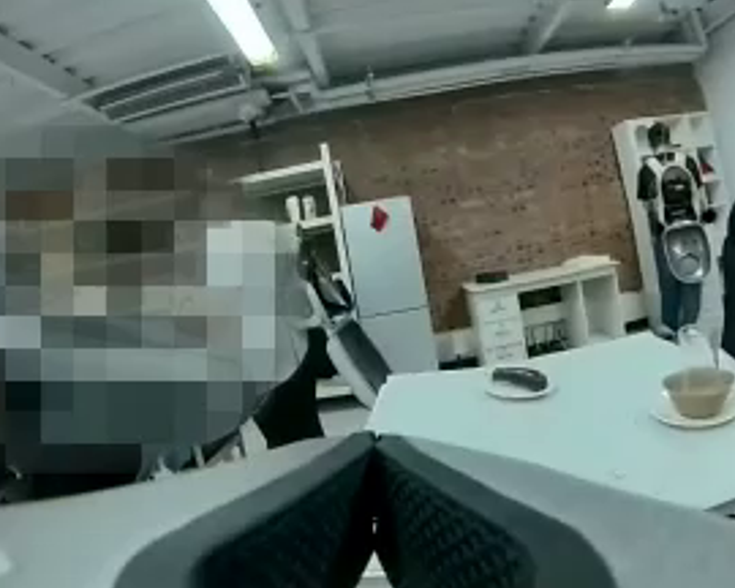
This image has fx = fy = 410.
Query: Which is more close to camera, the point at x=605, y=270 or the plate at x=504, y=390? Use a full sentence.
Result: Between the point at x=605, y=270 and the plate at x=504, y=390, the one more in the foreground is the plate at x=504, y=390.
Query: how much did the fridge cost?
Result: can't tell from the photo
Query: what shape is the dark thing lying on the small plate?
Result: it's long and rounded, a bit like an eggplant.
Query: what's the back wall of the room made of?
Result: reddish-brown brick
